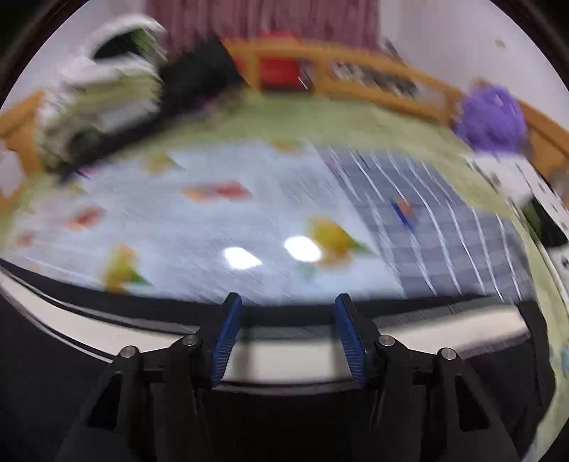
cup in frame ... No.
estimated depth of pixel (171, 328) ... 15 cm.
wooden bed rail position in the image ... (355, 78)
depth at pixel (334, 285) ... 20 cm.
